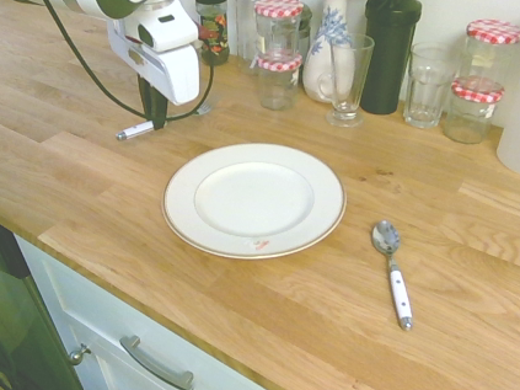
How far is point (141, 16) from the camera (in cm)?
60.4
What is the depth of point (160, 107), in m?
0.738
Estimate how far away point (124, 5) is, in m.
0.519
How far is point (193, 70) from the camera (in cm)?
63.4
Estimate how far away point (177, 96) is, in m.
0.638
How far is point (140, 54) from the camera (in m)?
0.674
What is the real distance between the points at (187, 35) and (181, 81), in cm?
5.9
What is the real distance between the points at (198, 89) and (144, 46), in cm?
8.7
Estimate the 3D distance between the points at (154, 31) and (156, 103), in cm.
14.9
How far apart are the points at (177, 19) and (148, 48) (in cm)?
5.3
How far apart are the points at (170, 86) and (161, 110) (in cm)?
10.9
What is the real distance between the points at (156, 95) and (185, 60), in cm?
11.2
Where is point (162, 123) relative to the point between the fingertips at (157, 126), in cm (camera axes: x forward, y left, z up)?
-0.9, -1.0, 0.3
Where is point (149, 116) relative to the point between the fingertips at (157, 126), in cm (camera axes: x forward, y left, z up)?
-1.8, 1.0, 1.3
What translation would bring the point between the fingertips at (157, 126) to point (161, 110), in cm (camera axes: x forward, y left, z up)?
-3.4, -1.3, 2.0
